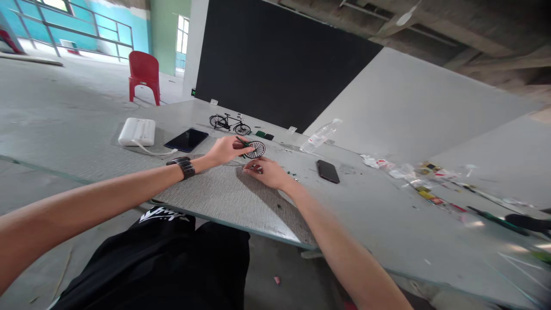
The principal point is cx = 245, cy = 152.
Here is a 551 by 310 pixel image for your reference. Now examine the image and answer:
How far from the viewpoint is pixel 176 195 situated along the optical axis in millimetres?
263

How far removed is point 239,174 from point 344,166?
0.594m

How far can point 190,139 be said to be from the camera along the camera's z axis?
17.09 inches

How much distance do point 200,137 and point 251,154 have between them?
210mm

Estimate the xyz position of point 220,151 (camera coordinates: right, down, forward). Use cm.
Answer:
(-5.8, -0.4, 30.5)

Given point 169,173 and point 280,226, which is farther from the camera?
point 280,226

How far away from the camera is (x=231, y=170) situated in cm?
37.2

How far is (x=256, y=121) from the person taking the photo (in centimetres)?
81.0

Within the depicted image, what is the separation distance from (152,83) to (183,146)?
7.992 ft

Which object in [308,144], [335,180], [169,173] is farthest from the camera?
[308,144]

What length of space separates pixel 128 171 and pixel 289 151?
554 millimetres

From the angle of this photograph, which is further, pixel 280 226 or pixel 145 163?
pixel 145 163

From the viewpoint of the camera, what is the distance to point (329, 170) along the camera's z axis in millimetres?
534

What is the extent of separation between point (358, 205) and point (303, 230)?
268 millimetres

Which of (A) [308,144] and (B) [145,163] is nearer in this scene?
(B) [145,163]

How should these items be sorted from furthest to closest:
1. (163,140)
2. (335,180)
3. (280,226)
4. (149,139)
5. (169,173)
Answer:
(335,180) > (163,140) > (149,139) > (280,226) > (169,173)

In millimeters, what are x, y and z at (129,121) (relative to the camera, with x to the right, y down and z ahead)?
(-338, -119, 387)

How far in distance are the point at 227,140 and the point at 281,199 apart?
0.237m

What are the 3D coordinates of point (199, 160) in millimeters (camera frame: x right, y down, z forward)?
(-98, 21, 284)

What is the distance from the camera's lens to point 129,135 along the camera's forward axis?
0.333 meters

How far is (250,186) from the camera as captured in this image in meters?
0.343

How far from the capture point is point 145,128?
37.5cm

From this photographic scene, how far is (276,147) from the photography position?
23.52 inches
